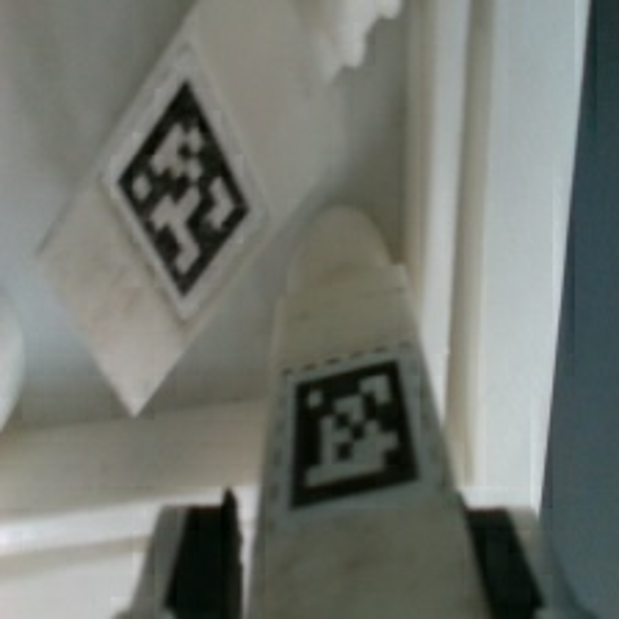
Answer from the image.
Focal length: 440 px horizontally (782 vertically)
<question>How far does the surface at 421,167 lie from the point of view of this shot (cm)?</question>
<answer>The depth is 12.2 centimetres.</answer>
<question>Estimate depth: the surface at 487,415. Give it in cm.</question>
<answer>Estimated at 12.0 centimetres.</answer>
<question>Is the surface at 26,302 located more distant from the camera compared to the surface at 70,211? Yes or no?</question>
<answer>Yes.</answer>
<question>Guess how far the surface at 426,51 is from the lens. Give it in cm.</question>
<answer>That's 11.6 centimetres.</answer>
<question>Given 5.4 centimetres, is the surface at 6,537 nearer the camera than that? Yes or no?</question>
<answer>No.</answer>
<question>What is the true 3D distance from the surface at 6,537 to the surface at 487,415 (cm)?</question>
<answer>That's roughly 14.1 centimetres.</answer>
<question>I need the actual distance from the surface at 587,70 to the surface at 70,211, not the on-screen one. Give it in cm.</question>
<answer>The distance is about 14.1 centimetres.</answer>
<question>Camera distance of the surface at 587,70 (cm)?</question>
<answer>About 12.6 centimetres from the camera.</answer>
